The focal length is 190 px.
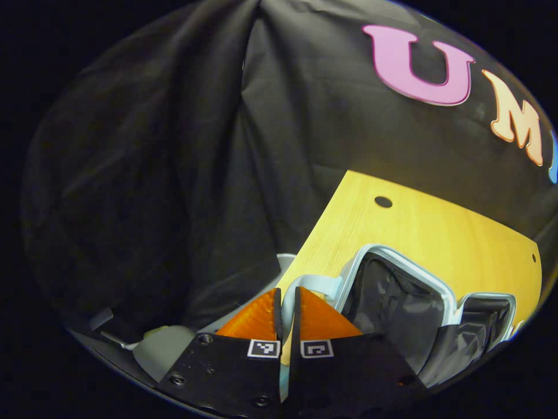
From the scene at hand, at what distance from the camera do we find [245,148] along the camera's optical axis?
60.6 cm

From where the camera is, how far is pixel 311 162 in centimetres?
64.9

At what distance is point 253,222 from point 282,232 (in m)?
0.18

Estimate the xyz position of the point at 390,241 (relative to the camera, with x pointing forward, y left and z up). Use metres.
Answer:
(0.356, -0.249, -0.080)

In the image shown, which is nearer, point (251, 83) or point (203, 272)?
point (251, 83)

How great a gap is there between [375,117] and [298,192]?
434 mm

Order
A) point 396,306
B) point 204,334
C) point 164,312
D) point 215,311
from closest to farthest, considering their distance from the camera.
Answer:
point 204,334
point 396,306
point 164,312
point 215,311

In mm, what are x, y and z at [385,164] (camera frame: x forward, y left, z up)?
(503, -332, 164)

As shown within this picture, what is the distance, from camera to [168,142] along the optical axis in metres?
0.41

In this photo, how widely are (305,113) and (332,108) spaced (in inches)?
3.61

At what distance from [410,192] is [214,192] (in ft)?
2.12

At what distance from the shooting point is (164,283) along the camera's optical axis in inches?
20.90

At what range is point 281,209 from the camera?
2.616 feet

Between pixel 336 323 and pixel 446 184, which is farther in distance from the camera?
pixel 446 184

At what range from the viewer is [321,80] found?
0.40 meters

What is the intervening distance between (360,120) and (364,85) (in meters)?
0.13

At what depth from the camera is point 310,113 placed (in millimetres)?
506

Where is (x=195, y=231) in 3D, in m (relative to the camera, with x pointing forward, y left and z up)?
(0.596, 0.290, -0.084)

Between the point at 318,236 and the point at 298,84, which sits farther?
the point at 298,84

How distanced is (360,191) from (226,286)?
730 mm

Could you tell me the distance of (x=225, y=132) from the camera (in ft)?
1.71

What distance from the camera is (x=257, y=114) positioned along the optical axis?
0.54 metres

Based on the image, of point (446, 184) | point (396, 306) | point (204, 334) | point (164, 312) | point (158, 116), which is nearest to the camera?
point (204, 334)
